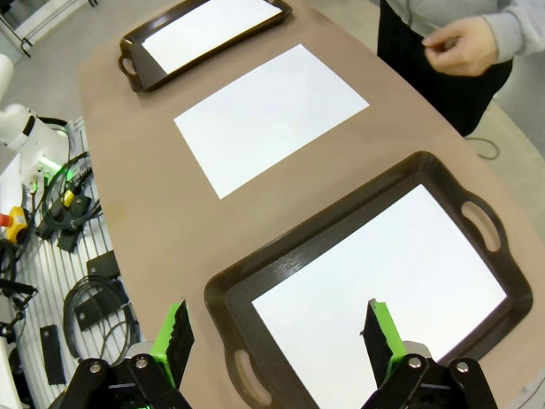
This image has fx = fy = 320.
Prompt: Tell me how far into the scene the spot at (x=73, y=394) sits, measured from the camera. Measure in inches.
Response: 2.7 inches

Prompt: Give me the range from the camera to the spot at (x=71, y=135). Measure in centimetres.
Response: 83.3 centimetres

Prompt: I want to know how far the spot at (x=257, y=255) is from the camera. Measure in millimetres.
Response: 444 millimetres

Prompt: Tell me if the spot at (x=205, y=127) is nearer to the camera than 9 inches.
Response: no

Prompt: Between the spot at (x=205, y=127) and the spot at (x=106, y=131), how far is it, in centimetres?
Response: 24.8 centimetres

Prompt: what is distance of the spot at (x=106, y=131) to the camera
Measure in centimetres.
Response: 62.2 centimetres

